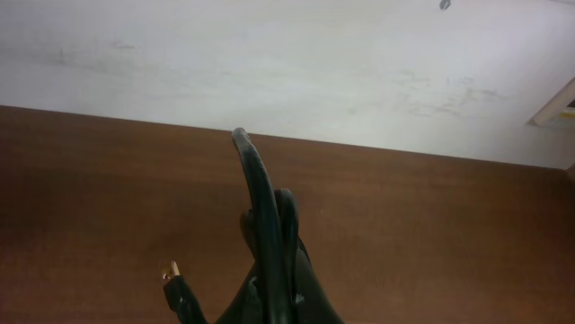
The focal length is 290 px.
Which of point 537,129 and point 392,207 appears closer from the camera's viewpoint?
point 392,207

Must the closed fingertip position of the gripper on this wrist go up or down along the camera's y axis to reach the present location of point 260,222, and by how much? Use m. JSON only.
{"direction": "up", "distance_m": 0.018}

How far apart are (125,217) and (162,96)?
250 mm

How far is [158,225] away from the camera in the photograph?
483 millimetres

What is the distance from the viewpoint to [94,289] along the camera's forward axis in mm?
403

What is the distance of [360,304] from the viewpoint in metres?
0.454

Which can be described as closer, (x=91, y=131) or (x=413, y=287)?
(x=413, y=287)

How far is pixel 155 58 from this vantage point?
53.0 cm

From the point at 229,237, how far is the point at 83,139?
360mm

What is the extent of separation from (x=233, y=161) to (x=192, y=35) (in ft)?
0.805

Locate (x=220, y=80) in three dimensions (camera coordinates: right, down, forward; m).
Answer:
(-0.132, -0.160, 0.568)

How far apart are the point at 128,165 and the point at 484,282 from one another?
693 mm

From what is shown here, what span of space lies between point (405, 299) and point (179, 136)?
53.1cm

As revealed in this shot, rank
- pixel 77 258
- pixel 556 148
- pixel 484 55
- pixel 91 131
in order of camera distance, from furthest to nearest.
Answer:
pixel 556 148 > pixel 91 131 > pixel 484 55 > pixel 77 258

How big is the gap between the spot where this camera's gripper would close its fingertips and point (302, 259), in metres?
0.013

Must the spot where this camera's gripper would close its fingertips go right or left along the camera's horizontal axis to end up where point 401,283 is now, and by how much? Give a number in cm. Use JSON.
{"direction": "right", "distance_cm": 19.2}

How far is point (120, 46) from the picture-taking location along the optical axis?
511 millimetres

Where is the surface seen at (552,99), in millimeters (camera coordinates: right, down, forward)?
(566, -135, 618)

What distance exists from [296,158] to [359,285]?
285 mm

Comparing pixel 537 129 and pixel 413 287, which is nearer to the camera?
pixel 413 287

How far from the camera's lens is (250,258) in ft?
1.550

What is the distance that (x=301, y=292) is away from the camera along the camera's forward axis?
66 millimetres

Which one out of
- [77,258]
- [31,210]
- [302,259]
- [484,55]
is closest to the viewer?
[302,259]

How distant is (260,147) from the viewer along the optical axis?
2.118 ft

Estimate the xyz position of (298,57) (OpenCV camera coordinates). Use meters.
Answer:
(0.020, -0.193, 0.535)

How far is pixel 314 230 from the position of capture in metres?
0.529

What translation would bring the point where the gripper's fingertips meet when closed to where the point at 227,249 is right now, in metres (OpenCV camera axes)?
(-0.098, 0.109, 0.381)
